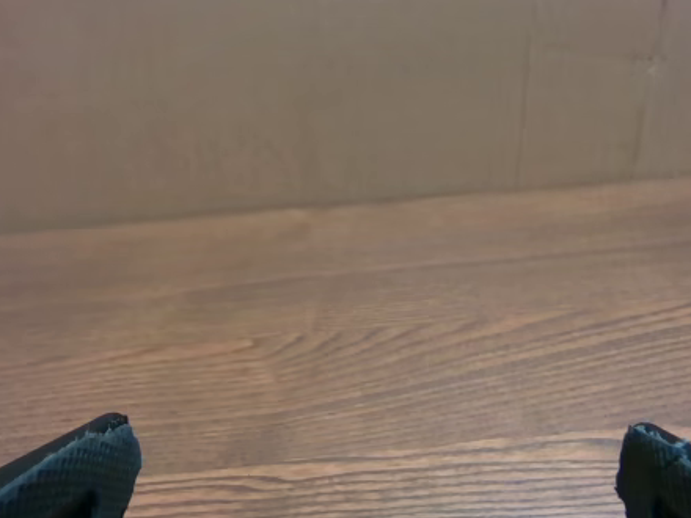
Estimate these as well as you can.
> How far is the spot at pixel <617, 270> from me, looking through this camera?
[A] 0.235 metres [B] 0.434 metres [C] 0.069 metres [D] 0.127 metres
B
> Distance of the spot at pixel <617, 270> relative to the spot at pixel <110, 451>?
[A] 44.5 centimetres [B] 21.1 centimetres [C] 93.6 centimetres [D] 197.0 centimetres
A
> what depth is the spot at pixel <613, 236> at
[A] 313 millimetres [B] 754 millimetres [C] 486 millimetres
C
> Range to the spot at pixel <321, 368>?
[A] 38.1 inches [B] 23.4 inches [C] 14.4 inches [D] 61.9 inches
C
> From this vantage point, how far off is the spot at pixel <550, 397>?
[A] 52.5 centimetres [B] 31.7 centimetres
B
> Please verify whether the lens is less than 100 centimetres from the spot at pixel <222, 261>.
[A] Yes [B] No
A
